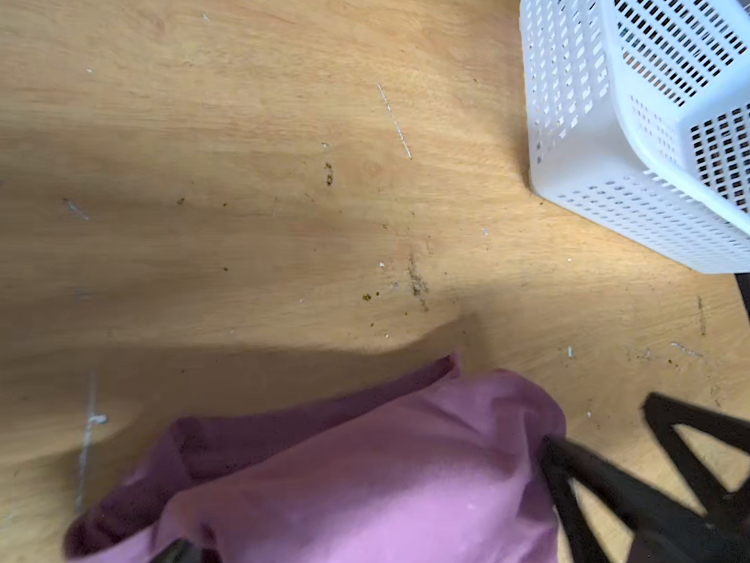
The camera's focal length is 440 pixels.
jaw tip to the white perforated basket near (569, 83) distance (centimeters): 30
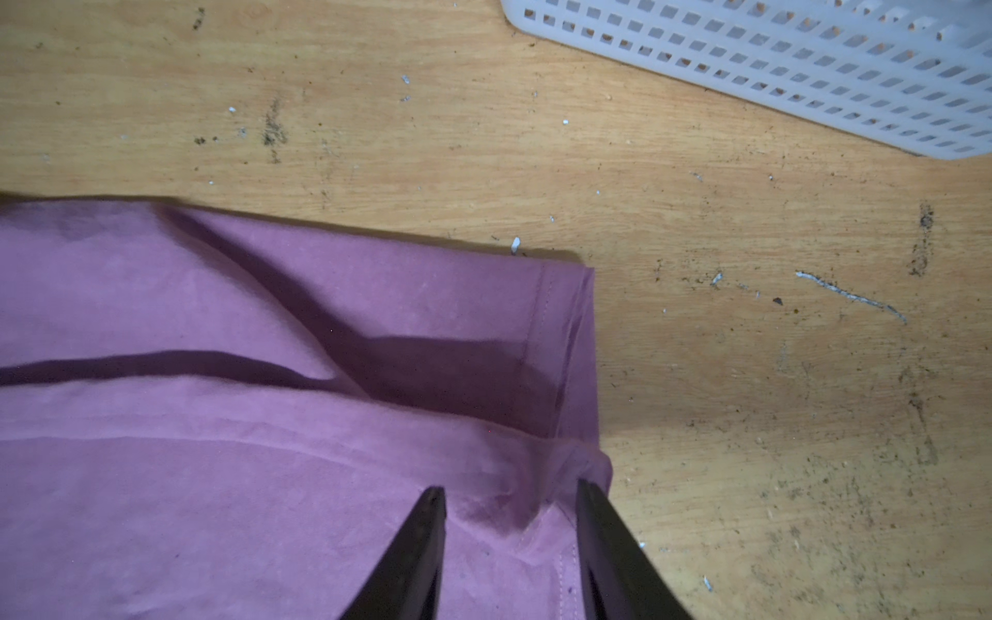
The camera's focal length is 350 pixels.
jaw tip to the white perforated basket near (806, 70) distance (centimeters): 22
